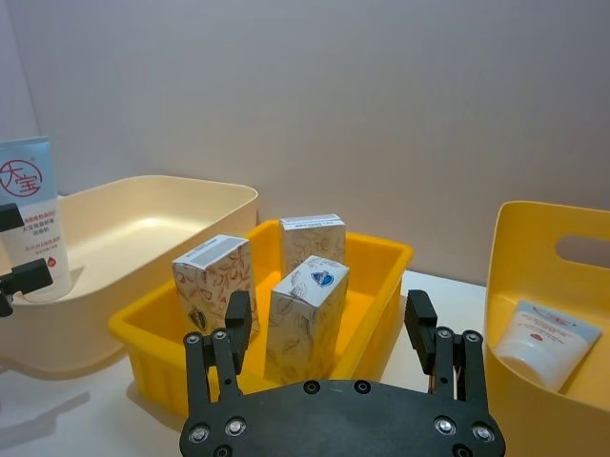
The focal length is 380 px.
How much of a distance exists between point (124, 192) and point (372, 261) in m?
0.419

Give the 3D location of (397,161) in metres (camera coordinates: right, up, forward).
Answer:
(0.111, 0.082, 0.455)

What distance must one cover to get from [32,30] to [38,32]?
1.4cm

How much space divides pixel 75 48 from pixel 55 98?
0.122 m

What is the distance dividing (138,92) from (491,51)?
50.6cm

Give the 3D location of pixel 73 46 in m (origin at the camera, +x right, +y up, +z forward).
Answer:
(-0.388, 0.304, 0.618)

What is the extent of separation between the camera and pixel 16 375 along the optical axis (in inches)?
12.50

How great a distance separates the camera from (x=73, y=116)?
2.235 feet

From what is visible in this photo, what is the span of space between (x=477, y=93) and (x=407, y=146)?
91 mm

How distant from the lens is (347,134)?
47.0 centimetres

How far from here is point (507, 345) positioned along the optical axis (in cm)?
29.0

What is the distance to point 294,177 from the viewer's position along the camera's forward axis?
0.526 metres

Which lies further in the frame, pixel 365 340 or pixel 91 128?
pixel 91 128

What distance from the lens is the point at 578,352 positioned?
0.316 metres

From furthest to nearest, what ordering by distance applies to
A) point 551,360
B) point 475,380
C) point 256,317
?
point 256,317
point 551,360
point 475,380

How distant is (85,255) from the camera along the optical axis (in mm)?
525

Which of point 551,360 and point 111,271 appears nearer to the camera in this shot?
point 551,360

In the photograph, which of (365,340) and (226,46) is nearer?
(365,340)

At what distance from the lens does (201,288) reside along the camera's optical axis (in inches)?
11.30

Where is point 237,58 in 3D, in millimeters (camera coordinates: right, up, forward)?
(-92, 227, 497)

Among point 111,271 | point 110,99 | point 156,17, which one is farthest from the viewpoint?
point 110,99

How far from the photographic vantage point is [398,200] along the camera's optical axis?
47.2cm

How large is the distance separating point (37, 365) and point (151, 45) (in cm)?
45.4
